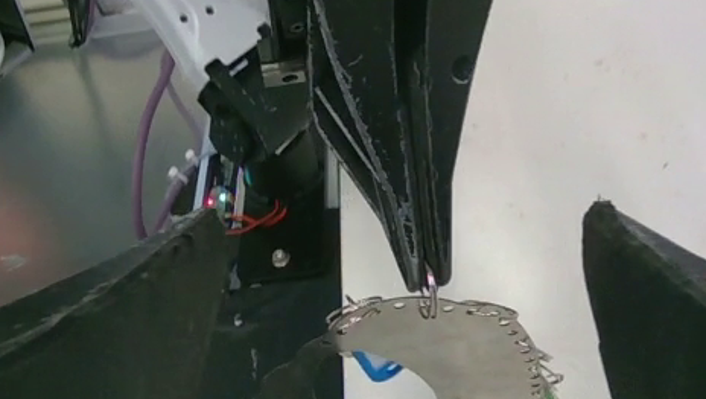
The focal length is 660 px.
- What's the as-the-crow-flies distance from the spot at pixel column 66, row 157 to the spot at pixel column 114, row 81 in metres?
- 0.106 metres
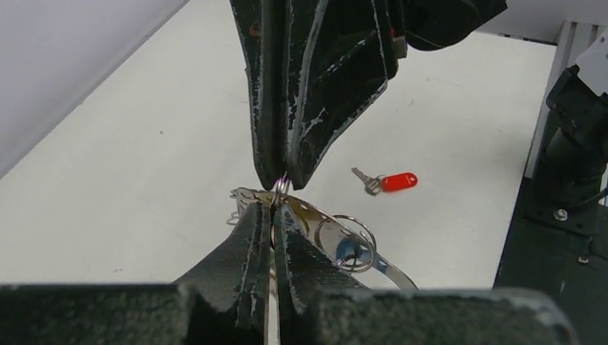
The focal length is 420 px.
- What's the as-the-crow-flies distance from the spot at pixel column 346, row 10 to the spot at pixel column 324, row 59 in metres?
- 0.024 metres
